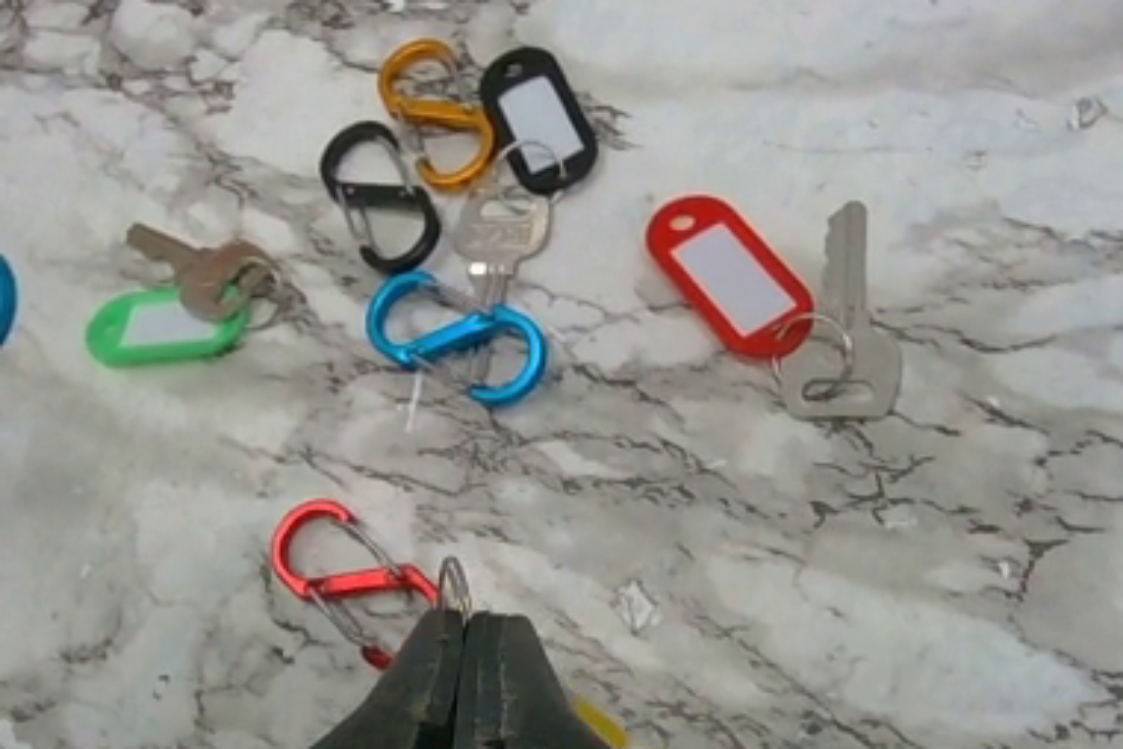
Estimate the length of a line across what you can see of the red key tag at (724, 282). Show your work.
Actual size ≈ 2.2 cm
Opposite edges: (696, 308), (766, 245)
Apparent size = √((766 - 696)² + (308 - 245)²) = 94 px
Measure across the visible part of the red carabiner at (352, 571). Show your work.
Actual size ≈ 2.0 cm
Opposite edges: (319, 609), (378, 543)
Apparent size = √((378 - 319)² + (609 - 543)²) = 89 px
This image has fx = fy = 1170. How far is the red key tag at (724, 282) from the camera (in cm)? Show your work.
Depth = focal length × actual size / apparent size = 1170 × 2.2 / 94 = 27.4 cm
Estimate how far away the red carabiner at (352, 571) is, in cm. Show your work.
Depth = focal length × actual size / apparent size = 1170 × 2.0 / 89 = 26.3 cm
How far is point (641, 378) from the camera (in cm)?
26.1
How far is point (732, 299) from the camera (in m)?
0.257
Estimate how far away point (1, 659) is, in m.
0.291
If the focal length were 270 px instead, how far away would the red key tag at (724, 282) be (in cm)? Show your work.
Depth = focal length × actual size / apparent size = 270 × 2.2 / 94 = 6.3 cm
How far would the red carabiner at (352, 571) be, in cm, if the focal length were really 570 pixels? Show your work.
Depth = focal length × actual size / apparent size = 570 × 2.0 / 89 = 12.8 cm
